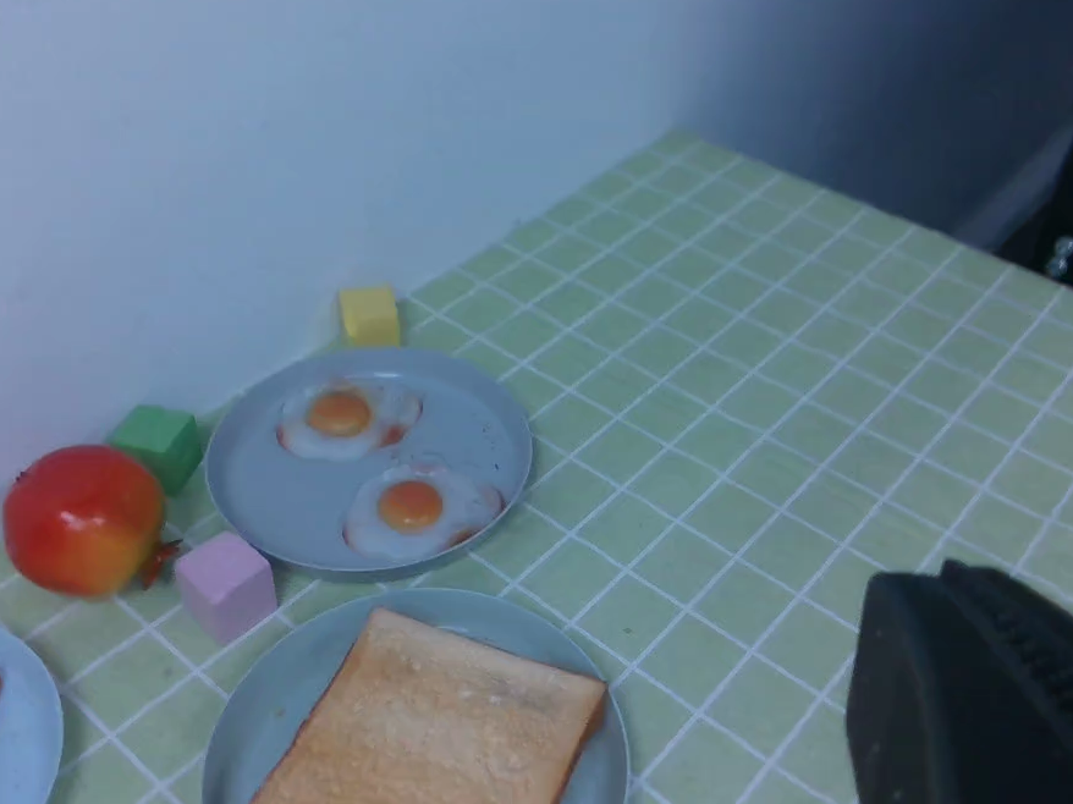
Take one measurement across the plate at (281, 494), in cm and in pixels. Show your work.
Real span ≈ 18.5 cm
Edge pixels: (207, 464), (529, 464)
Span in the image = 529 - 207 = 322 px
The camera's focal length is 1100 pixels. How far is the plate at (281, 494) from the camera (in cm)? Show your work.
Distance = focal length · real span / span in the image = 1100 · 18.5 / 322 = 63.2 cm
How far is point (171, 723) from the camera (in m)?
0.515
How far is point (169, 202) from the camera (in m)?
0.598
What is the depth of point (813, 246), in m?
0.844
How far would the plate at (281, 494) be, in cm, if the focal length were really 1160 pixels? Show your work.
Distance = focal length · real span / span in the image = 1160 · 18.5 / 322 = 66.6 cm
